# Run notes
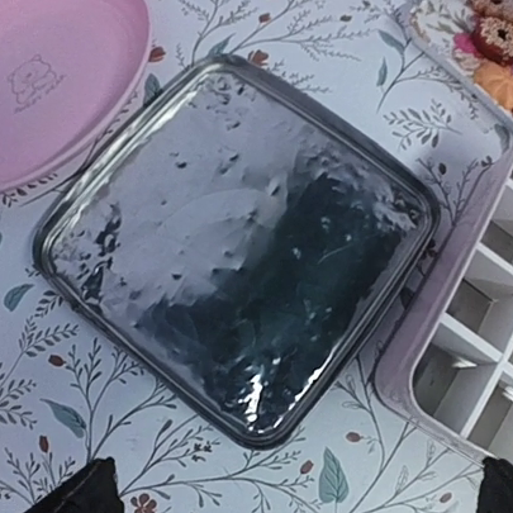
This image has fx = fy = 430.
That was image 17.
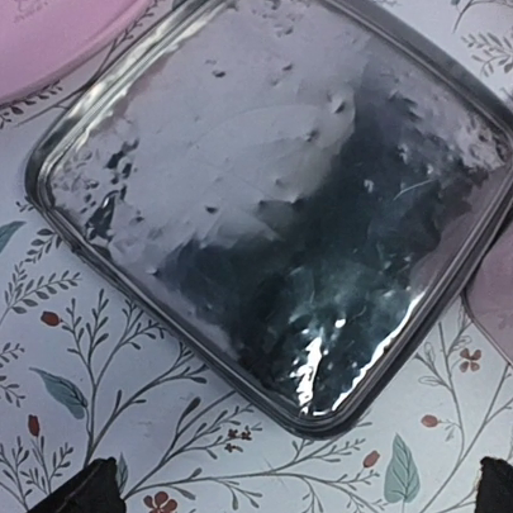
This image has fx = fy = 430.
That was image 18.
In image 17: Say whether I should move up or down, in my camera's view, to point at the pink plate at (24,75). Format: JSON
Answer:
{"result": "up"}
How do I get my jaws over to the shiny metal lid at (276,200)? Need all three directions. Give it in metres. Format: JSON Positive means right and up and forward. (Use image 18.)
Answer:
{"right_m": -0.010, "up_m": 0.036, "forward_m": 0.114}
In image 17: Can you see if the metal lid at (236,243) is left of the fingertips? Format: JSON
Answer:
{"result": true}
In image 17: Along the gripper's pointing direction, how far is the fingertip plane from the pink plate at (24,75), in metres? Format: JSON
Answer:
{"result_m": 0.223}
